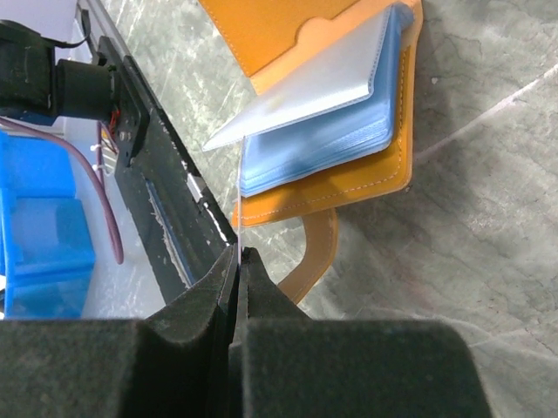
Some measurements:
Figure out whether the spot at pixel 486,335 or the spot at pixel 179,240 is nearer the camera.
I'd say the spot at pixel 486,335.
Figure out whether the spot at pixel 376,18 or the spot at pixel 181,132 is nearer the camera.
I'd say the spot at pixel 376,18.
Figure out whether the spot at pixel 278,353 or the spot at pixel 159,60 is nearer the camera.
I'd say the spot at pixel 278,353.
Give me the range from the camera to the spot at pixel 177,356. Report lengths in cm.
Looks like 4.3 cm.
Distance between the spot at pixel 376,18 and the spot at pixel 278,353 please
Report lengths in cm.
It's about 16.0 cm.
